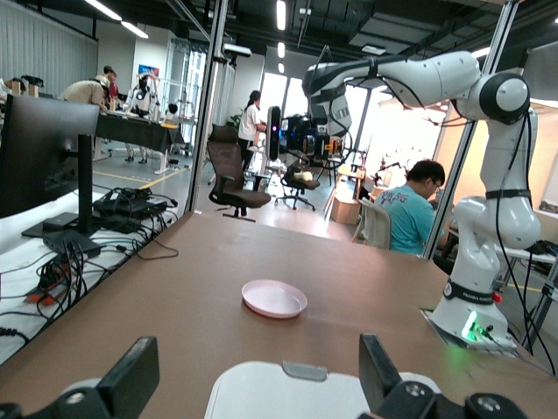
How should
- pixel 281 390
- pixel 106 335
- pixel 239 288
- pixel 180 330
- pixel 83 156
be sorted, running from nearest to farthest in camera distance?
pixel 281 390 → pixel 106 335 → pixel 180 330 → pixel 239 288 → pixel 83 156

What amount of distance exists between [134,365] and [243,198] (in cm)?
307.5

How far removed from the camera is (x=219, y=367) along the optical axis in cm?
65.2

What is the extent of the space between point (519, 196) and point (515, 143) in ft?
0.440

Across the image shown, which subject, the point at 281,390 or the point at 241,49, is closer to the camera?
the point at 281,390

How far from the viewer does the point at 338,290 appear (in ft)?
3.583

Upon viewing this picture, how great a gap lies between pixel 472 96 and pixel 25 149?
112.4cm

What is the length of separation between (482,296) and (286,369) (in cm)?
71.5

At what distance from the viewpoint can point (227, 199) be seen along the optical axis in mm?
3203

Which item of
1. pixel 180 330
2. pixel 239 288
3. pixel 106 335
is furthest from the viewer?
pixel 239 288

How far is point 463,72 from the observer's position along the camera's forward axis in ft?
2.637

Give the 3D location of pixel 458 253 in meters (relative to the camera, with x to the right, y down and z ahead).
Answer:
(0.523, 0.129, 0.976)

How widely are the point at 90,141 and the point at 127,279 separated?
489 millimetres

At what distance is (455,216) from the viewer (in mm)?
1009

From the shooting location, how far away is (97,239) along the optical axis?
3.584 ft

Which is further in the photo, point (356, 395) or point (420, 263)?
point (420, 263)

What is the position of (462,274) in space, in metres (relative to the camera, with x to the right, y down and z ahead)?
(0.515, 0.184, 0.941)

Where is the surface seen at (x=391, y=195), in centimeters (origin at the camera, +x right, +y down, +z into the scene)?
(71.3, -8.6, 215.0)

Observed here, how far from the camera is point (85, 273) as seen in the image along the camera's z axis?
0.872 meters

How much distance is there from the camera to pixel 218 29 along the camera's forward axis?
1.333 meters

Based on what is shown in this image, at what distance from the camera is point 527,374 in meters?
0.836

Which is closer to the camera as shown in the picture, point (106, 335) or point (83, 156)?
point (106, 335)

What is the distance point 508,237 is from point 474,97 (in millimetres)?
356
